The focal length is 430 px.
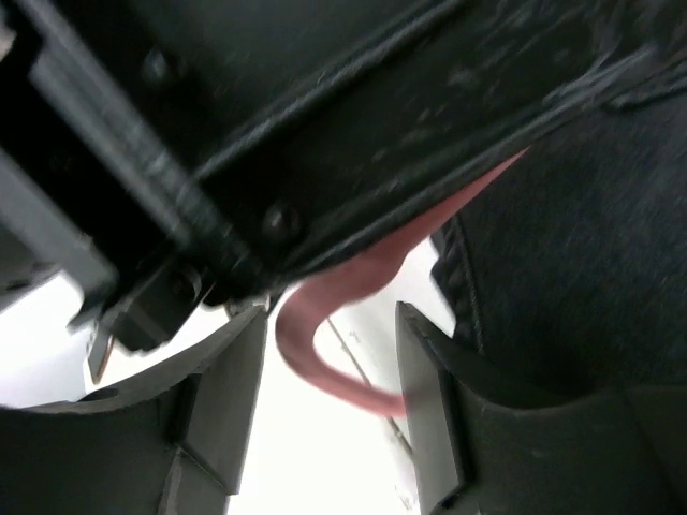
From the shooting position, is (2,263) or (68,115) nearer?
(68,115)

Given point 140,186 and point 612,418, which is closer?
point 612,418

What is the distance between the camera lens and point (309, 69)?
0.068 metres

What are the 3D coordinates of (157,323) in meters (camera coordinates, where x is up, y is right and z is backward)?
(-0.011, -0.032, -0.072)

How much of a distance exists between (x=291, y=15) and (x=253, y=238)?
37mm

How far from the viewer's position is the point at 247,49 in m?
0.068

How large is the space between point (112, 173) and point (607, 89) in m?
0.085

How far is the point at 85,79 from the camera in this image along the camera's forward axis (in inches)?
2.52

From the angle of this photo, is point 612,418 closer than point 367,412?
Yes

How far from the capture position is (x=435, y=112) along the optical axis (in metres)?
0.068

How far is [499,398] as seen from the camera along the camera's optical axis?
0.230ft

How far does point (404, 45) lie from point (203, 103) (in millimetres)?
35

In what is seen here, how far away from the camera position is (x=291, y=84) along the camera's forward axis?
0.225 ft

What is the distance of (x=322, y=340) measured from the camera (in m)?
0.348

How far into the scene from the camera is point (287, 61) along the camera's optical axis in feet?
0.223

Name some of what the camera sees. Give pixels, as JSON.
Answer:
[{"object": "hanger", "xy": [295, 332]}, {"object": "trousers", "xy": [580, 259]}]

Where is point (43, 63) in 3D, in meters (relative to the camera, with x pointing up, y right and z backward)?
(0.030, -0.046, -0.064)
